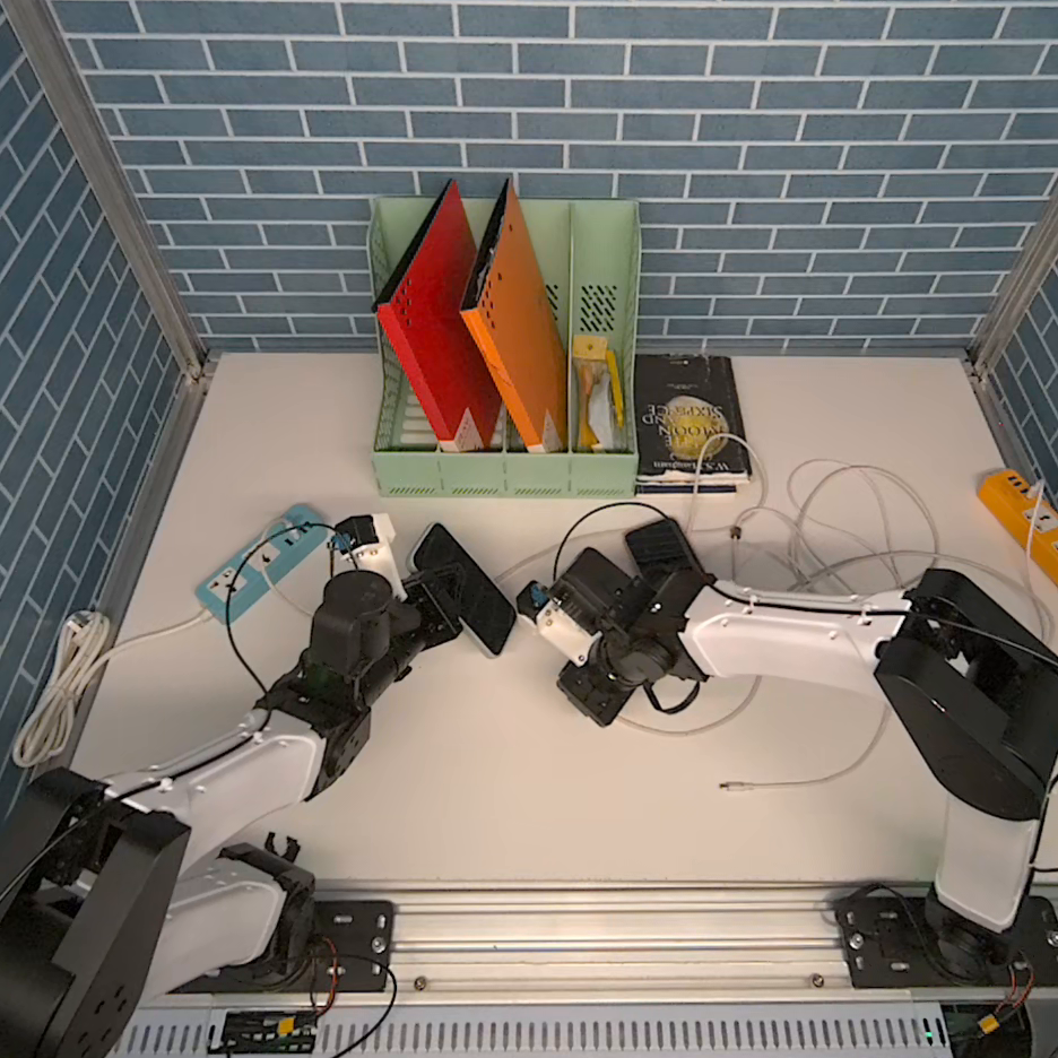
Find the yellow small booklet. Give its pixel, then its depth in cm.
(600, 384), 114.1 cm
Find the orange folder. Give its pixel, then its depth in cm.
(506, 311), 96.1 cm
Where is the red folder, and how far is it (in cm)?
(419, 305), 88.5 cm
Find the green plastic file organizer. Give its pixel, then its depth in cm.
(586, 254), 109.0 cm
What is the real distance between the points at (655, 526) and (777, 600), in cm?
42.3
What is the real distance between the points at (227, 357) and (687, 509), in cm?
71.4
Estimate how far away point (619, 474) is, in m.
1.029
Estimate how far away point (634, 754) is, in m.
0.889
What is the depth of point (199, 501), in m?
1.063
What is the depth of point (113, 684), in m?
0.923
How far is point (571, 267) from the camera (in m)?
1.125
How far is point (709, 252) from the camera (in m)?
1.134
